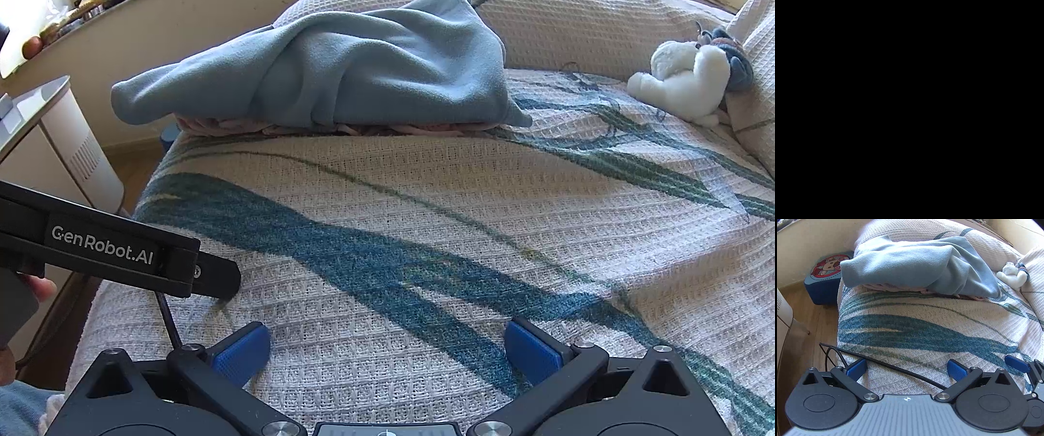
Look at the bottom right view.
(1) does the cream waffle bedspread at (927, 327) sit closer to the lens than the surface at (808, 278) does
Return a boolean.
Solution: True
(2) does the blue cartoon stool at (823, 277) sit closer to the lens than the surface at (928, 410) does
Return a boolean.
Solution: False
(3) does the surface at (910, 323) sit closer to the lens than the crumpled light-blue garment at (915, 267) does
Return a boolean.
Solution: False
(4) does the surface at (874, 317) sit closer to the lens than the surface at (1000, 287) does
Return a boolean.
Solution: True
